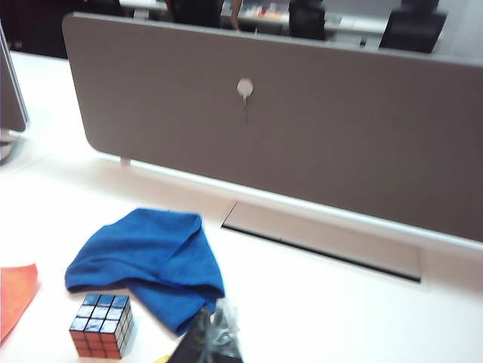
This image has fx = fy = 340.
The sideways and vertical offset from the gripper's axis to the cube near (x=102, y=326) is 17.4 centimeters to the left and 29.8 centimeters down.
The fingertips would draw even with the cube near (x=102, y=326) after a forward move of 20.6 centimeters.
